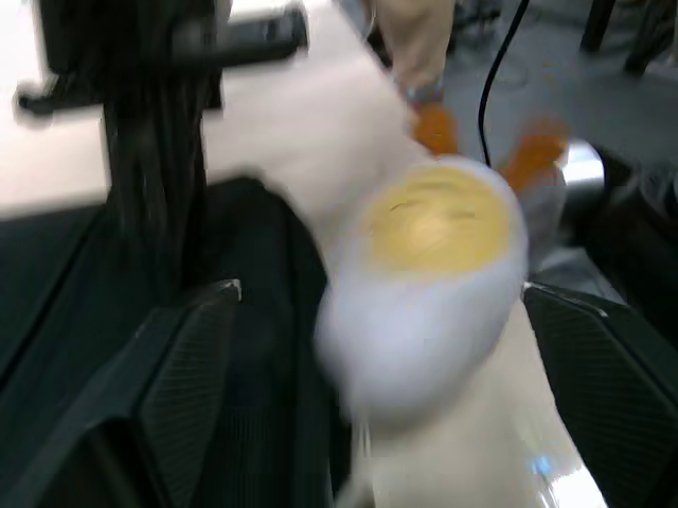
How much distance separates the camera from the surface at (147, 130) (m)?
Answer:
Estimated at 0.134 metres.
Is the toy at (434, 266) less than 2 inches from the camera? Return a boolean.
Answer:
false
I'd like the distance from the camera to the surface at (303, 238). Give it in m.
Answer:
Around 0.174 metres.
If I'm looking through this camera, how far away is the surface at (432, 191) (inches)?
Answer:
5.4 inches, roughly.
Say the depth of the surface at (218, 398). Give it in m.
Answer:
Depth: 0.084 metres.
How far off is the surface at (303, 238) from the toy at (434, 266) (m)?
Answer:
It comes to 0.070 metres.
